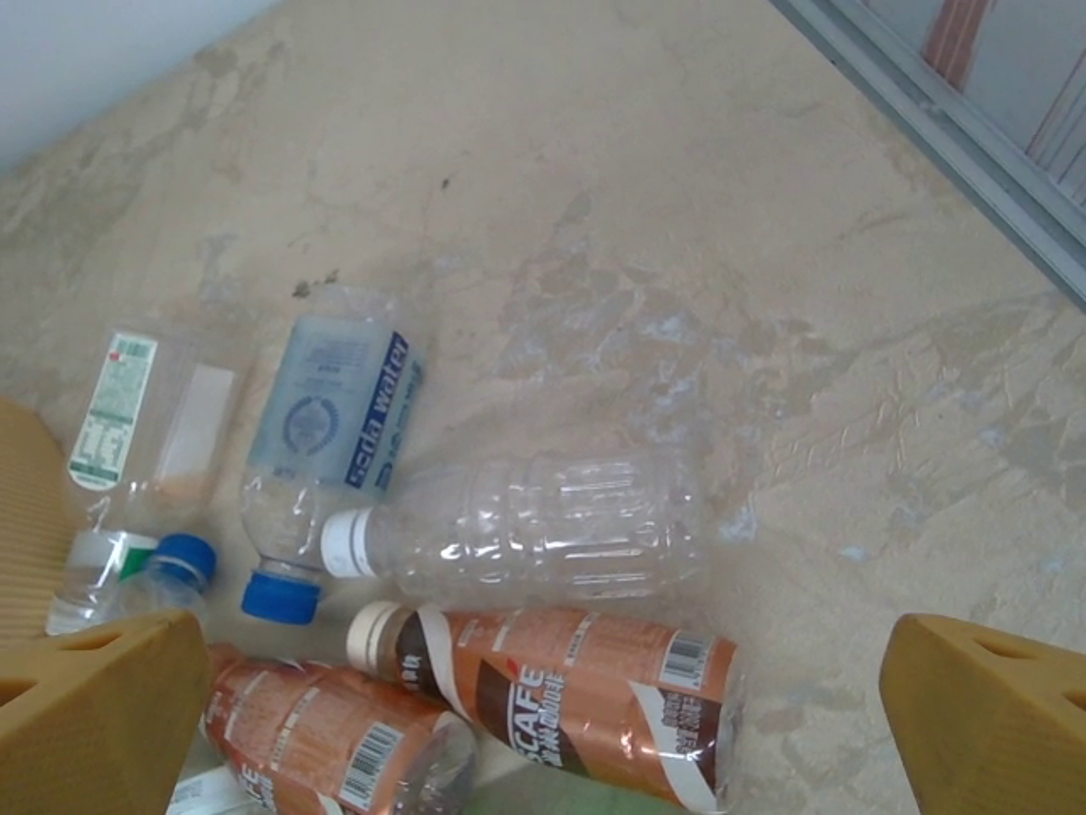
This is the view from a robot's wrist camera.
Would sliding the blue-capped bottle @ <336, 411> leftward in the image start closing the horizontal gap to the white-capped bottle @ <545, 527>? No.
Coming at the white-capped bottle @ <545, 527> from the same side as the blue-capped bottle @ <336, 411>: is that the right or left in the camera image? Left.
Scanning sideways across the image, starting from which edge, right or left, would the white cap @ <345, 559> turn up sooner? Left.
